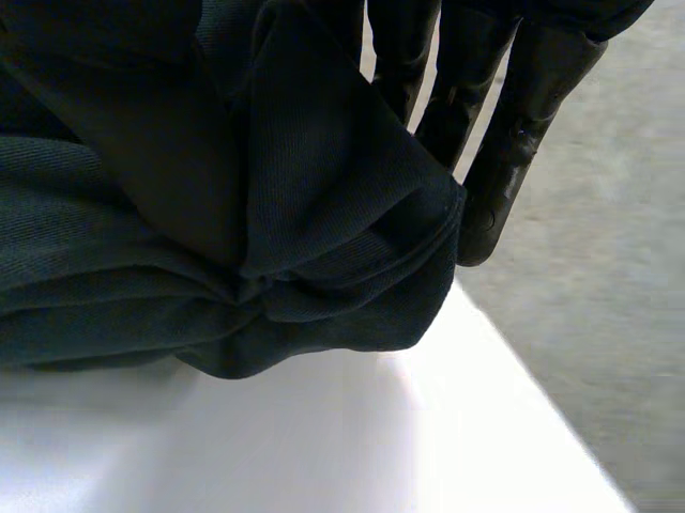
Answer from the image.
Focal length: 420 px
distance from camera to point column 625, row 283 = 21.9 inches
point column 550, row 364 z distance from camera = 23.5 inches
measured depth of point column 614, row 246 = 21.1 inches
